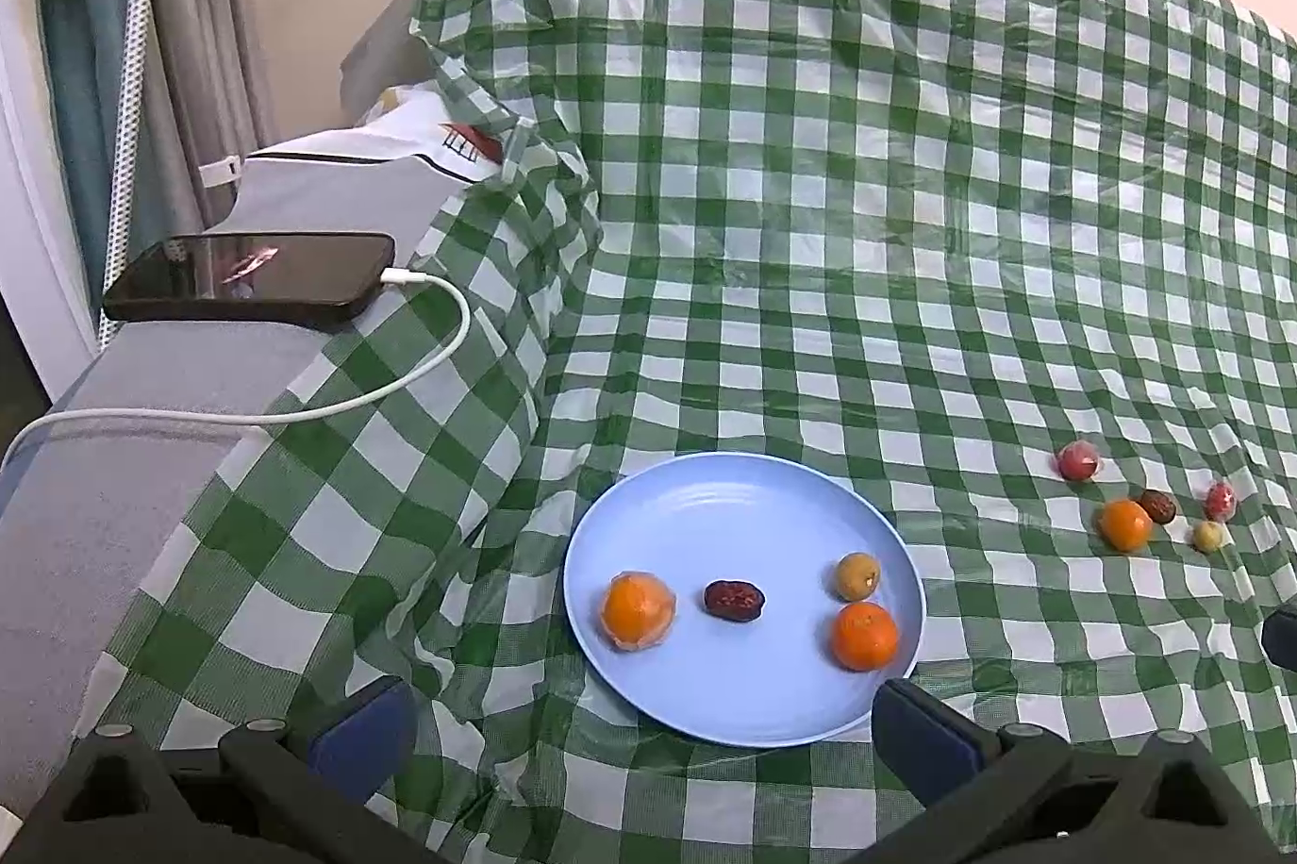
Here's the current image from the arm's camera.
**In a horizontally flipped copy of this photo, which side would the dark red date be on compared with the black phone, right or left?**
left

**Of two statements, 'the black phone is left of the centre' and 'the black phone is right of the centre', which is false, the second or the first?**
the second

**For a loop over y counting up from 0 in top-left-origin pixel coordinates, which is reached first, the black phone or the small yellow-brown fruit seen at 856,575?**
the black phone

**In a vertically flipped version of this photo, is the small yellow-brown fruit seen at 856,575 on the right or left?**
right

